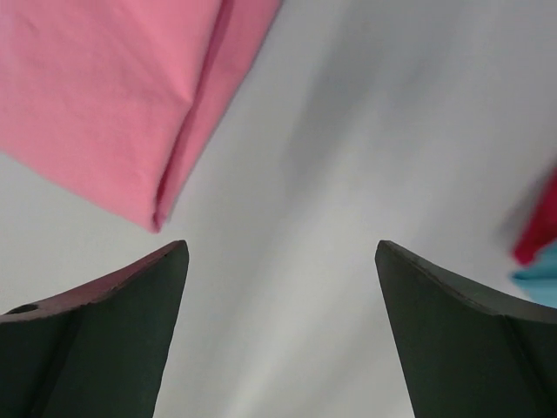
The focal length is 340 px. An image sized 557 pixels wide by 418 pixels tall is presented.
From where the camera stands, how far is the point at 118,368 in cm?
8.4

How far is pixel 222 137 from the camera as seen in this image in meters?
0.244

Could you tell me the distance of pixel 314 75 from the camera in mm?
221

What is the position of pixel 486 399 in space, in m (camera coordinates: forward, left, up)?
(0.072, -0.043, -0.040)

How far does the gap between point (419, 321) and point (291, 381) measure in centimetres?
23.9

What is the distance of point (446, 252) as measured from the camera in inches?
9.57

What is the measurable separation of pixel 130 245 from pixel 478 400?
27.5 cm

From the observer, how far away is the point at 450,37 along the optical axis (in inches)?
7.92

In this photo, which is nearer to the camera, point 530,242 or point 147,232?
point 530,242

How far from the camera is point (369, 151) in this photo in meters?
0.230

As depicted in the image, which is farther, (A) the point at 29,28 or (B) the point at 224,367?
(B) the point at 224,367

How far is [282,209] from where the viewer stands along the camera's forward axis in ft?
0.835

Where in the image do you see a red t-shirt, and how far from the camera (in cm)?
(540,226), 21.4 cm

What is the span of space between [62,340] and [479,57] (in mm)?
241

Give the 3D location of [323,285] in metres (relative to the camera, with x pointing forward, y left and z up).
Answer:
(0.269, -0.032, -0.058)

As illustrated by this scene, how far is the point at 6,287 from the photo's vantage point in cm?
32.8

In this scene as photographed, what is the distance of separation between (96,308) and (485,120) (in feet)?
0.759

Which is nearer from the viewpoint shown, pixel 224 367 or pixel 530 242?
pixel 530 242
